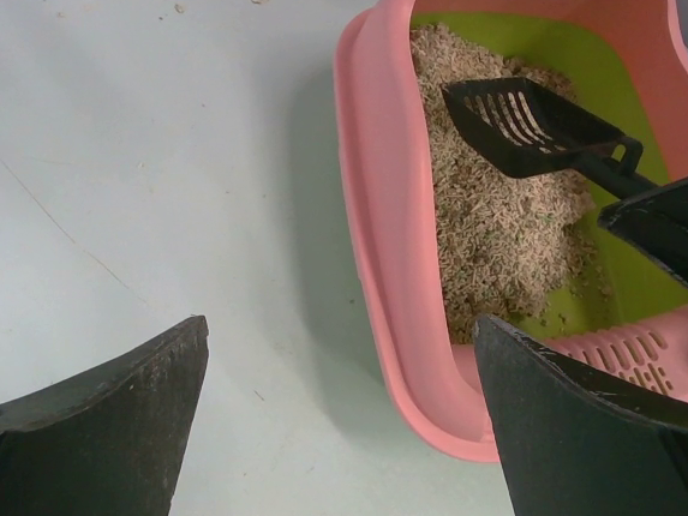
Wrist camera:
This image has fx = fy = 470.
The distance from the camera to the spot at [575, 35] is 41.5cm.
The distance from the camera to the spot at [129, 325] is 35.0cm.
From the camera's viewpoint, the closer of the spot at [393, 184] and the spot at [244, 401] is the spot at [393, 184].
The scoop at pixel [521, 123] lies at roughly 34.7cm from the camera.
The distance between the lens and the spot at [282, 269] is 38.5cm.
